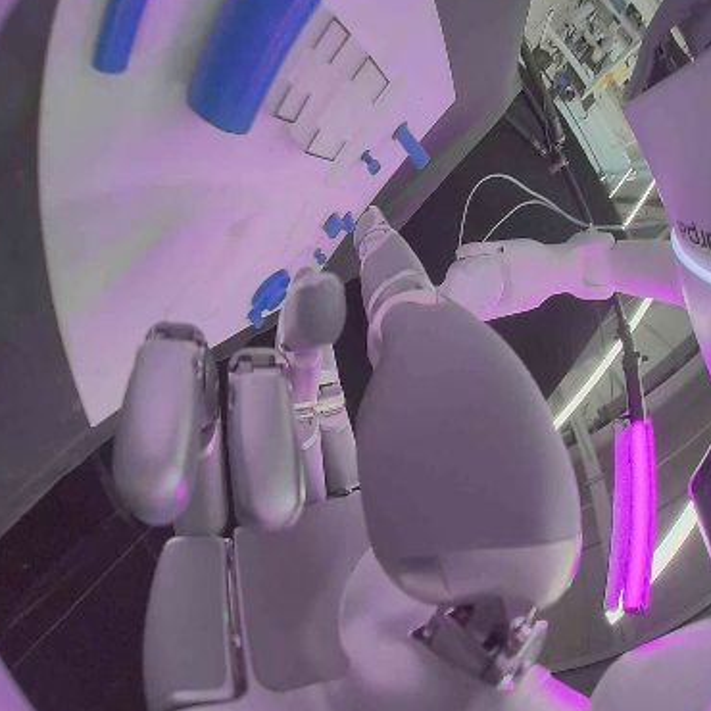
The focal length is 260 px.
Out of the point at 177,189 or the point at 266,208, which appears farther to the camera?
the point at 266,208

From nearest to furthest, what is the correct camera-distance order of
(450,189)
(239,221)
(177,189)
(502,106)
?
(177,189) → (239,221) → (502,106) → (450,189)

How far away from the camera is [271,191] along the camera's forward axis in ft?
0.618

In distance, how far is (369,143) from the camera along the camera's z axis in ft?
0.738

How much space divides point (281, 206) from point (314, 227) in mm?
86

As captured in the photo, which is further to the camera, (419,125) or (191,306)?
(419,125)

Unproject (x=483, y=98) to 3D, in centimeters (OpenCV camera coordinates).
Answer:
(22.1, -35.9, 33.4)

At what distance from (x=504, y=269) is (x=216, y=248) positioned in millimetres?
405

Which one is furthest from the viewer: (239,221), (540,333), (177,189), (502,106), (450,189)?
(540,333)

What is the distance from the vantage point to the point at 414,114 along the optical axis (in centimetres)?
23.7

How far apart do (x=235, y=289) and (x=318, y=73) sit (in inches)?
8.04

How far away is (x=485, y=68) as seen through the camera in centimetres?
24.3

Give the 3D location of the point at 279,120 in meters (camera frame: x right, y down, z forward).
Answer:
(-0.050, -0.119, 0.136)

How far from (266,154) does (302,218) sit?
0.110m

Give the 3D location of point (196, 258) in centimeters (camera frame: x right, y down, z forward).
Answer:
(-12.5, -5.9, 17.8)

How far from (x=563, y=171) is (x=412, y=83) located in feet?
2.141

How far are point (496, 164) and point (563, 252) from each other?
0.371 metres

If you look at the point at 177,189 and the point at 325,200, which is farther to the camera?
the point at 325,200

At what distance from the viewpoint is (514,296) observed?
1.258 ft

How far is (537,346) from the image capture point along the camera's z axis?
0.865 meters

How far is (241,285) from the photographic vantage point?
0.274m

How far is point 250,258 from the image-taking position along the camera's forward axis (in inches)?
9.69

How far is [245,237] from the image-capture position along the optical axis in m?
0.210
